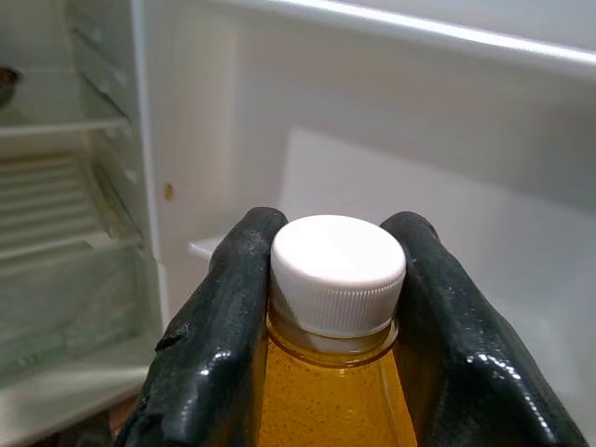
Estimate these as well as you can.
**Determine whether the orange juice bottle or the metal bowl is closer to the camera.**
The orange juice bottle.

**Is the white cap more than 1.3 centimetres in width?**
Yes.

